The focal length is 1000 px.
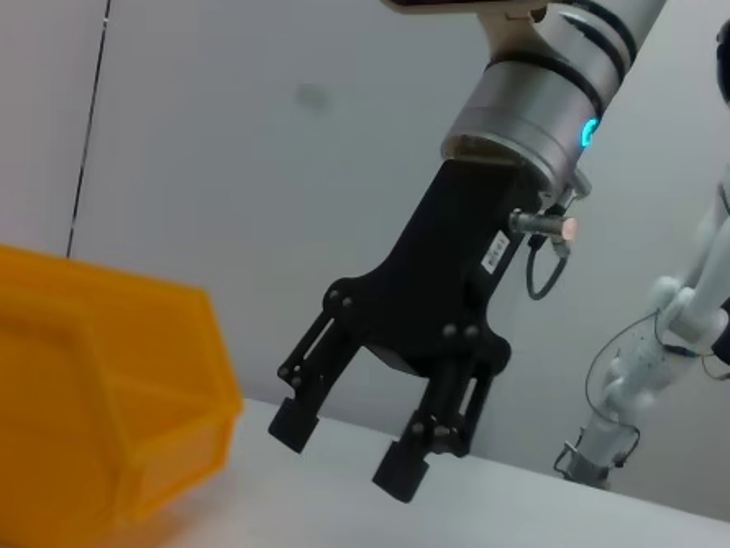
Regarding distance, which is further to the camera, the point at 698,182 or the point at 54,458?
the point at 698,182

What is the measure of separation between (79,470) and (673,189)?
2102 millimetres

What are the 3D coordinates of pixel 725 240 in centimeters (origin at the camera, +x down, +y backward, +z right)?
(-6.3, -192.5, 66.7)

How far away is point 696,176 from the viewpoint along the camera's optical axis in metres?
2.34

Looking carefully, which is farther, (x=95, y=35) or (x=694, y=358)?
(x=694, y=358)

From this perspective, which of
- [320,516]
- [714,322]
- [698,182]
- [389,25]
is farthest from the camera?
[698,182]

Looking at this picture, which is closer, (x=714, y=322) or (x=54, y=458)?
(x=54, y=458)

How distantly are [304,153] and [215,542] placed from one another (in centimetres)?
41.3

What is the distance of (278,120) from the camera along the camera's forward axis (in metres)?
0.85

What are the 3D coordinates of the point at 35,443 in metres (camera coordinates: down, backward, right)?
(0.076, -0.440, -0.148)

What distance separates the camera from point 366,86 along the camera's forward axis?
0.84 meters

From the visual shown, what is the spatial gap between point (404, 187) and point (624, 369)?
134.8 centimetres

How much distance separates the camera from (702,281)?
6.407 ft

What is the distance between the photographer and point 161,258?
87.0cm

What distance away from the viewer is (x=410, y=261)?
446 mm

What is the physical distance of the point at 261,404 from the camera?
830mm

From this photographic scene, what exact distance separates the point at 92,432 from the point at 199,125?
0.47 metres

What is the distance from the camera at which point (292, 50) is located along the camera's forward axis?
2.759 ft

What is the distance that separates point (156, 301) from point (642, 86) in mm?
1999

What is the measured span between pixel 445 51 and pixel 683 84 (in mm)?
1665

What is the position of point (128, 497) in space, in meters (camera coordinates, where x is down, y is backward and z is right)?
(0.100, -0.439, -0.105)

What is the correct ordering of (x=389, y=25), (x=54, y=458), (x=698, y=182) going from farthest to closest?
1. (x=698, y=182)
2. (x=389, y=25)
3. (x=54, y=458)

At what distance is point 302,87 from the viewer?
2.765 feet
